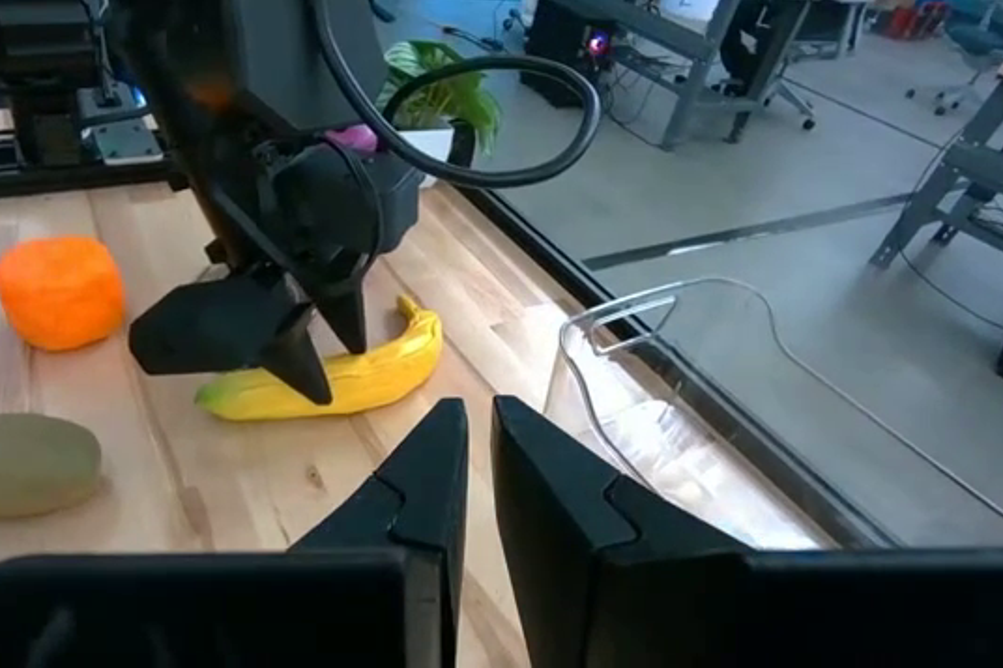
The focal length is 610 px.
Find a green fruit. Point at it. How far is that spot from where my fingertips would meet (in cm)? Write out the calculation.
Where the fingertips would meet: at (492, 429), depth: about 10.9 cm
Green fruit: at (14, 463), depth: about 28.7 cm
Ahead = object depth - fingertip depth = 28.7 - 10.9 = 17.8 cm
Right of the fingertips: about -21.0 cm
Down from the fingertips: about 4.7 cm
Total distance = sqrt(ahead^2 + right^2 + down^2) = sqrt(17.8^2 + (-21.0)^2 + 4.7^2) = 27.9 cm
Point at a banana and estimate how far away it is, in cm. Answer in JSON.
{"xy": [375, 377], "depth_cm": 38.3}
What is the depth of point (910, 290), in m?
2.435
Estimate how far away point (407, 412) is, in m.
0.403
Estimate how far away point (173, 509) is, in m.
0.324
